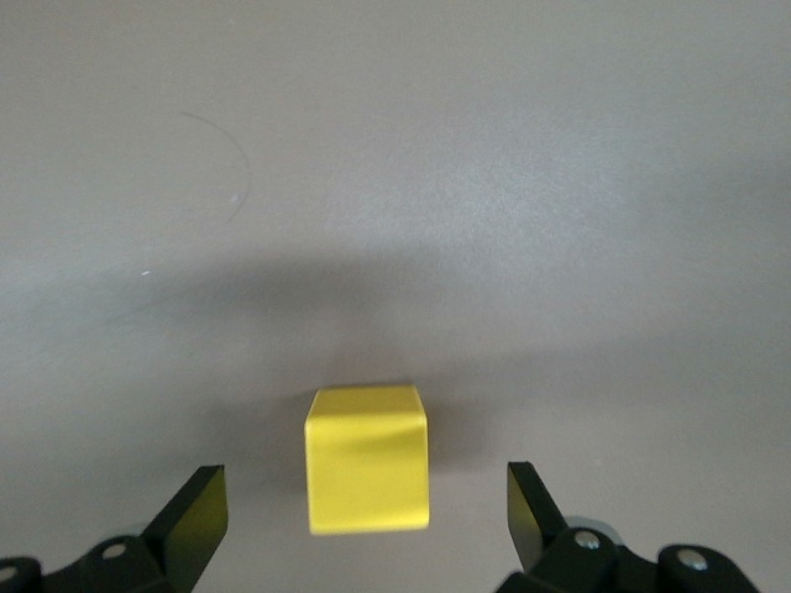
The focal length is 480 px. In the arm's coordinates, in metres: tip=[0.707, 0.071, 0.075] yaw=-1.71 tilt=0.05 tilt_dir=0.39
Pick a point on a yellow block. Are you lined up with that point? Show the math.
Yellow block: at (366, 433)
Going straight down, the gripper lands at: (372, 441)
Gap right in the image ≈ -0.002 m
Gap up in the image ≈ 0.003 m
Image right, in the arm's axes = (cos(yaw), sin(yaw)) = (cos(-1.71), sin(-1.71)) = (-0.139, -0.990)
Image up, in the arm's axes = (-sin(yaw), cos(yaw)) = (0.990, -0.139)
Move = gap right * image right + gap up * image up = -0.002 * (-0.139, -0.990) + 0.003 * (0.990, -0.139) = (0.003, 0.002) m
New position = tip + move = (0.707, 0.071) + (0.003, 0.002) = (0.710, 0.073) m
Length of the move = sqrt(0.003^2 + 0.002^2) = 0.004 m
Lined up (within 0.02 m)? 0.004 < 0.02, so yes
